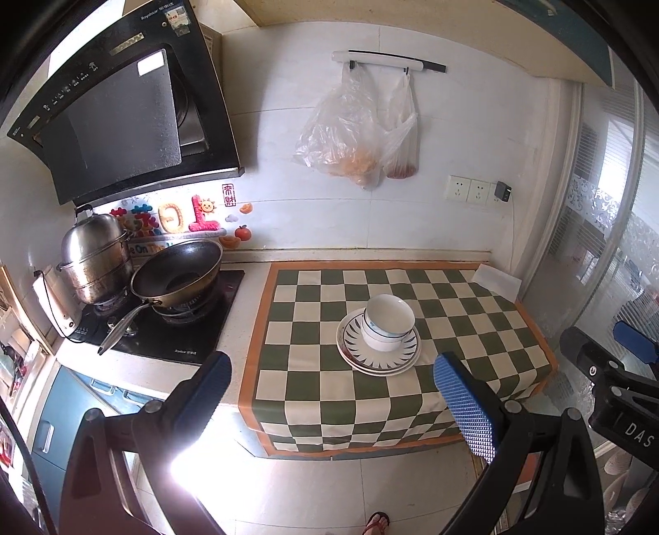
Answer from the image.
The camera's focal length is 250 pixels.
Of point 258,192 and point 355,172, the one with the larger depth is point 258,192.
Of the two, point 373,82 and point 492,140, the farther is point 492,140.
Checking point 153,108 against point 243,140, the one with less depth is point 153,108.
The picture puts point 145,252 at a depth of 92.3 centimetres.
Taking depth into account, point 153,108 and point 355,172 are 57.5 centimetres apart.
